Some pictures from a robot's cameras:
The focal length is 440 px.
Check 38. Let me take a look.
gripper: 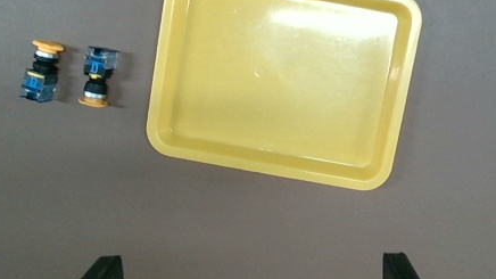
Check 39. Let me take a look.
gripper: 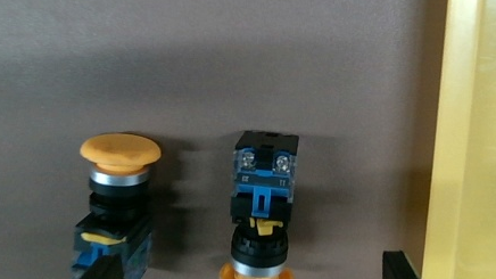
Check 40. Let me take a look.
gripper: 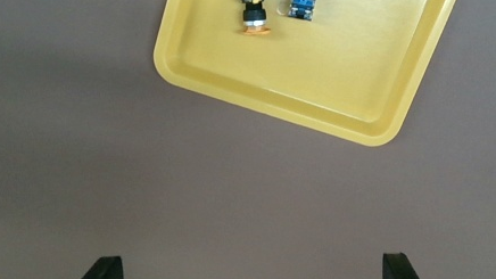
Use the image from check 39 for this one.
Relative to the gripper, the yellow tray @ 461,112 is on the right.
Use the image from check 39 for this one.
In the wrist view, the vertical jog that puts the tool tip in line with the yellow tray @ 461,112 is 51 mm up.
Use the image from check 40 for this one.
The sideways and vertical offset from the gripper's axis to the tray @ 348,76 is 103 mm to the right and 42 mm up.
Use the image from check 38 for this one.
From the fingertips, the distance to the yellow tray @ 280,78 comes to 448 mm.
